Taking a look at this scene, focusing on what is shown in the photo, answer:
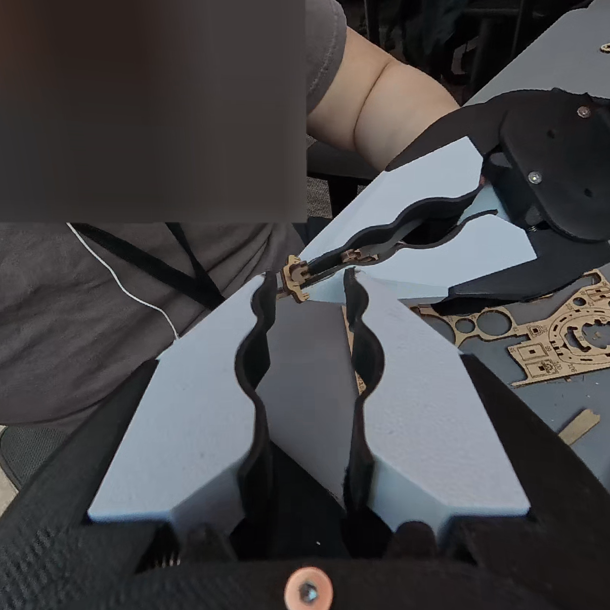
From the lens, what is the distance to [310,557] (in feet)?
0.636

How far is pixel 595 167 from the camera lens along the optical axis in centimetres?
17.1

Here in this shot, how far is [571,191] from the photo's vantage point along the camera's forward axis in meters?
0.169

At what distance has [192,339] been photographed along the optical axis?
0.333 feet

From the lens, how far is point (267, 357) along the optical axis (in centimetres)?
11.2

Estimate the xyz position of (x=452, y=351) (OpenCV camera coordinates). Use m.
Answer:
(0.035, 0.011, 0.095)

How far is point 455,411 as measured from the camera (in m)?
0.079

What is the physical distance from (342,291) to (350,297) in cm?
3.8

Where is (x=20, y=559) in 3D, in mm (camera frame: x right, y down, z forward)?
(-40, 36, 58)

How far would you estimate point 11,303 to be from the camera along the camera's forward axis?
0.236 m

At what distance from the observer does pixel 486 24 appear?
1054mm

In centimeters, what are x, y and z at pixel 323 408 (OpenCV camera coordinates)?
(1.3, 6.8, 26.3)

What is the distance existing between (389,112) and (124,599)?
408 millimetres

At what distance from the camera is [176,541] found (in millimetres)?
64
